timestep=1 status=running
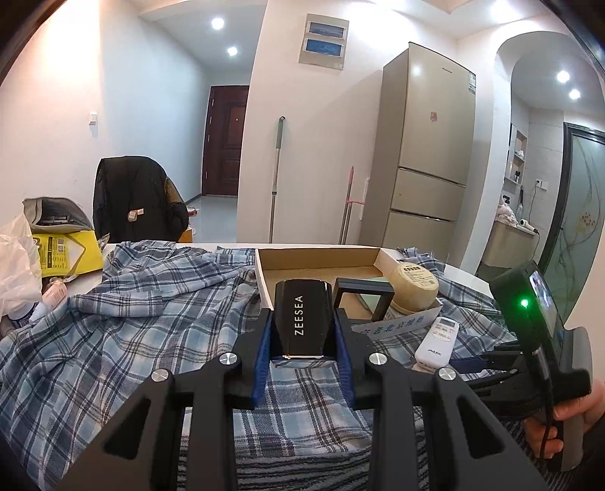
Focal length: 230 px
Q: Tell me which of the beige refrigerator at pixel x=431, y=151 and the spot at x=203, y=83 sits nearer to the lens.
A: The beige refrigerator at pixel x=431, y=151
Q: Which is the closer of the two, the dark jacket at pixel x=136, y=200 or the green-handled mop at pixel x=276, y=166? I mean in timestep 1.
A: The dark jacket
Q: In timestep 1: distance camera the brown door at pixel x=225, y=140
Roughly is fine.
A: 367cm
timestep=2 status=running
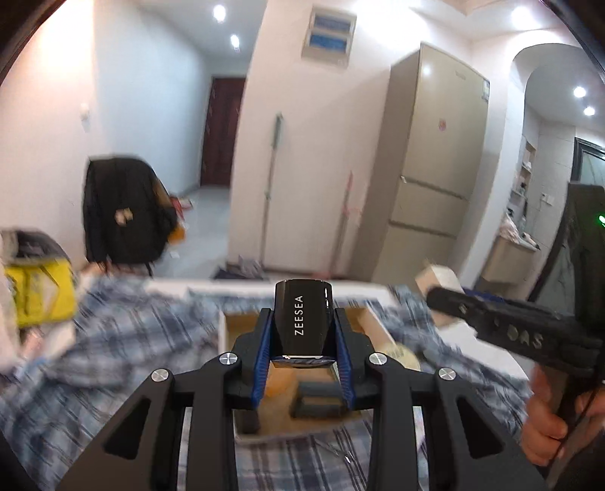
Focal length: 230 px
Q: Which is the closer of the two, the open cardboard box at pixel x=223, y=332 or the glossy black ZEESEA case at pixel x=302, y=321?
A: The glossy black ZEESEA case
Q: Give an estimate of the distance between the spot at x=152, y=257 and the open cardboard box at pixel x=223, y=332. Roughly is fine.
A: 123cm
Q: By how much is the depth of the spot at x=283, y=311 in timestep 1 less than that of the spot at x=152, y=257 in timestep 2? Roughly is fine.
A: 110cm
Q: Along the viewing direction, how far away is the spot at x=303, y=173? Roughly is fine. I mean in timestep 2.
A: 150cm
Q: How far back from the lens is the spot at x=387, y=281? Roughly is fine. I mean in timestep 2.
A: 134cm
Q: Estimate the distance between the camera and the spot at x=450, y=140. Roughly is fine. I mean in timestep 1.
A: 104cm
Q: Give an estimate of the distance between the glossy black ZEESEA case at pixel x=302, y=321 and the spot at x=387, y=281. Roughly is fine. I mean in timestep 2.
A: 135cm
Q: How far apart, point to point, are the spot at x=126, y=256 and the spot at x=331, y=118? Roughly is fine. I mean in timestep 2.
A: 154cm
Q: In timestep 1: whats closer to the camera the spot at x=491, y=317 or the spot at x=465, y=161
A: The spot at x=491, y=317
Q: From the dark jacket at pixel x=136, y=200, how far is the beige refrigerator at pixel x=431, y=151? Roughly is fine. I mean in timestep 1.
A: 172cm
